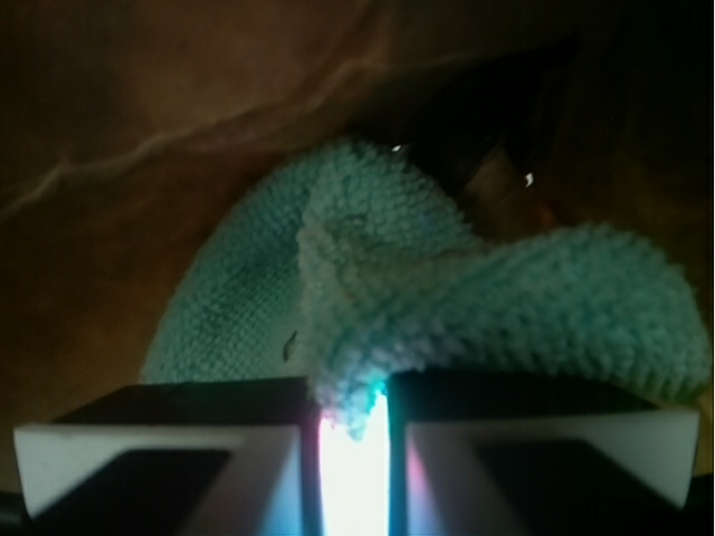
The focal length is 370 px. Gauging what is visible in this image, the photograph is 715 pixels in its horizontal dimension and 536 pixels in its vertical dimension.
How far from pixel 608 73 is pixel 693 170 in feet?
0.058

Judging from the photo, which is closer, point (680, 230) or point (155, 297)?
point (680, 230)

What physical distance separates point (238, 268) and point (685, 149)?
7.1cm

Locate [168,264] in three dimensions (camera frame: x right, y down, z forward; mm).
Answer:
(-36, -2, 76)

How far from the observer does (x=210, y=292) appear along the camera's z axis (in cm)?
6.9

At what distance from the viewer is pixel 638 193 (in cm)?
5.3

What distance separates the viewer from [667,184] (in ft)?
0.160

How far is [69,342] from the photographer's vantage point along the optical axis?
7.4 cm

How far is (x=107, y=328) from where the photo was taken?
0.078 m

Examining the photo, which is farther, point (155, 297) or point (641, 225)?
point (155, 297)

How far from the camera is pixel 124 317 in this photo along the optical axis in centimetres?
7.9

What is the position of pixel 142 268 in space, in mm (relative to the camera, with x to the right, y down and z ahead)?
(-40, -1, 74)

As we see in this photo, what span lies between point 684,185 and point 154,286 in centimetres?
9.5

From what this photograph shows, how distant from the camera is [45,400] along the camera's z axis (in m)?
0.076

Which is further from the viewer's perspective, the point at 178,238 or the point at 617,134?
the point at 178,238

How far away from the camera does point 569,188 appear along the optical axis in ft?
0.198

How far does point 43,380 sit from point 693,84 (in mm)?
122
